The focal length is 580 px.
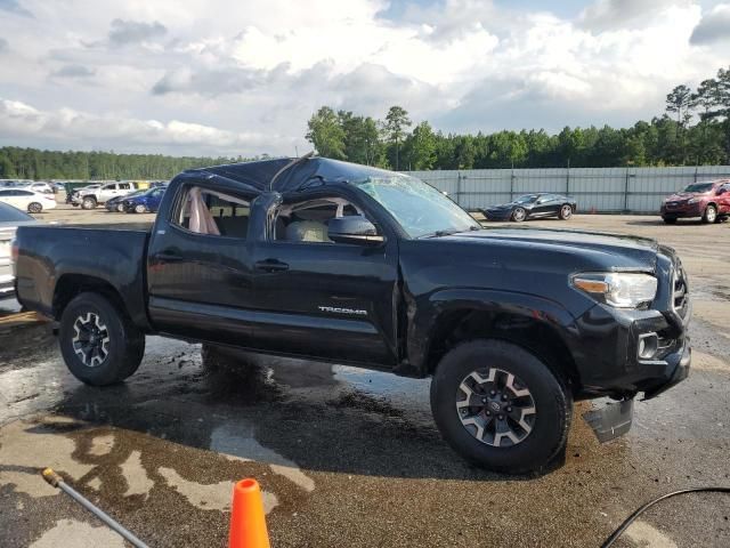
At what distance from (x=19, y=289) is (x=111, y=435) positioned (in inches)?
90.1

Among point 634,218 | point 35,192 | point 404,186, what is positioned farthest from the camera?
point 35,192

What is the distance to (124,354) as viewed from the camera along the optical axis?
16.0 feet

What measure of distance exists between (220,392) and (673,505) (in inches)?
136

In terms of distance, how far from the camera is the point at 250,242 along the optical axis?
4.20 m

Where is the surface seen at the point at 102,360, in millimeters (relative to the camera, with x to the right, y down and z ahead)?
(-2259, 740, 4973)

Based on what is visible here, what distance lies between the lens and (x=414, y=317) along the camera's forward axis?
11.8ft

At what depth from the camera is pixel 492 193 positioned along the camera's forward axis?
119ft

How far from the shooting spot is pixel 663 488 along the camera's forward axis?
328 centimetres

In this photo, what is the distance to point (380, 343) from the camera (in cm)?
371

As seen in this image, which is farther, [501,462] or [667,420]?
[667,420]

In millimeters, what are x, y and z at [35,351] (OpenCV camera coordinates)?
(-3556, 832, 6254)

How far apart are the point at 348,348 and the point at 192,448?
4.04 feet

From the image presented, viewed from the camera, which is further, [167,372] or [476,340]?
[167,372]

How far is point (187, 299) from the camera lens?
450cm

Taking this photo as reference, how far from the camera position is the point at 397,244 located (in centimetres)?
368

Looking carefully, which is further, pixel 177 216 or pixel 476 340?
pixel 177 216

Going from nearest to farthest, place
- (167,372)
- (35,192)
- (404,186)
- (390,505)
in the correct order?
(390,505), (404,186), (167,372), (35,192)

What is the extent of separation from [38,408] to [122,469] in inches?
61.3

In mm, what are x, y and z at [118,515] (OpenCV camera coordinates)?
(-1293, 1263, 3029)

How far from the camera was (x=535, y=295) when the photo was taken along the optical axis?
3234 mm

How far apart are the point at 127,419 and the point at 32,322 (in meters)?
4.18

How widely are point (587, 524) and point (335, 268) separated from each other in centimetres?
206
